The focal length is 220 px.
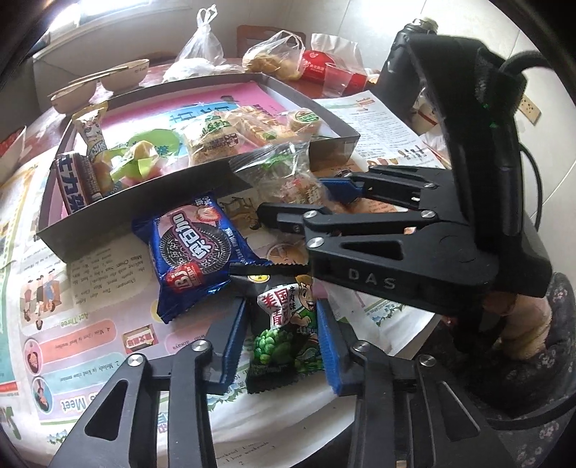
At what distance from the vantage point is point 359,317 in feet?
0.453

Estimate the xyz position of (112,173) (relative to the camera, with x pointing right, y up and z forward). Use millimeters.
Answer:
(-118, 50, 113)

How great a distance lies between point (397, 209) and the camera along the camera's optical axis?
0.211 meters

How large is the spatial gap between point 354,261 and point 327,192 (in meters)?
0.080

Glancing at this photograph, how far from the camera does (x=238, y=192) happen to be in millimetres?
177

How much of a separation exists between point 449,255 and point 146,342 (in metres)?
0.154

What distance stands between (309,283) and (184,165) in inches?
5.64

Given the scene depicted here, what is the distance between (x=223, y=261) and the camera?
4.61 inches

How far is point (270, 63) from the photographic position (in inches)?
14.14

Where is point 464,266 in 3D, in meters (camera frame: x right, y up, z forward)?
(0.065, -0.007, 0.061)

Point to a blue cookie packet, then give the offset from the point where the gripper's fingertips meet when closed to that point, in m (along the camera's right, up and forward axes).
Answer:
(194, 248), offset (-0.050, 0.033, -0.013)

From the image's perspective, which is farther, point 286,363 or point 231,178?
point 231,178

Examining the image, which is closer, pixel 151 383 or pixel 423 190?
pixel 151 383

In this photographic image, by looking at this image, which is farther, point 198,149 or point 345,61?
point 345,61

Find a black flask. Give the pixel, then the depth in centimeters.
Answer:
[403,72], 30.6 centimeters

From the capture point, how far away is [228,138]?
153 millimetres

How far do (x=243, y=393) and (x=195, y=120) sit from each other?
199mm

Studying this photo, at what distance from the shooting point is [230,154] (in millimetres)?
156

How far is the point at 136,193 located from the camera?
113 mm
